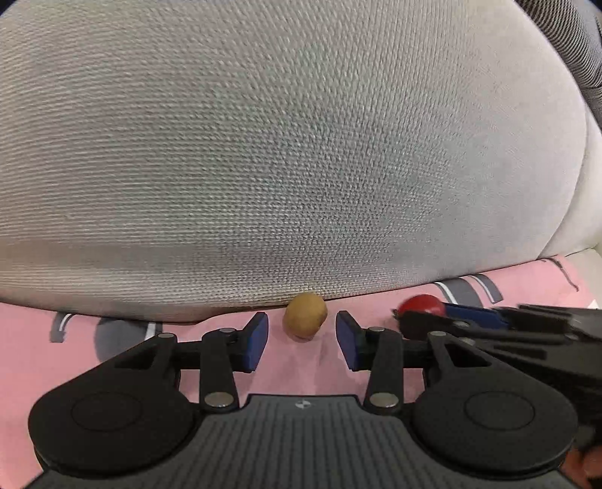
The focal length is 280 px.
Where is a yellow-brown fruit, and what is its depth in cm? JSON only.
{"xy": [306, 313], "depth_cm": 16.4}
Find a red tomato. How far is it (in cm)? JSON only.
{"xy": [423, 302], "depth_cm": 16.3}
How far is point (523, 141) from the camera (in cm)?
17.5
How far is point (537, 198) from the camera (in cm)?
23.2
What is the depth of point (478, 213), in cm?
20.1
